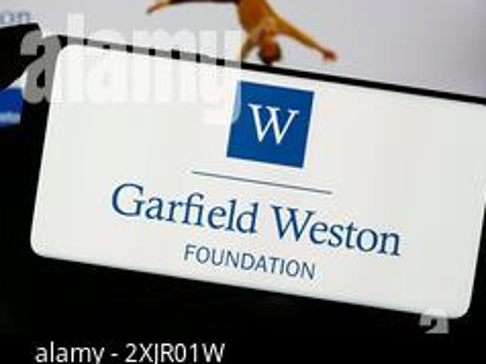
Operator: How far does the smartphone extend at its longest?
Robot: 0.144 meters
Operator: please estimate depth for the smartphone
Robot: 0.286 meters
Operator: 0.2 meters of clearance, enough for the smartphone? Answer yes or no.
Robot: yes
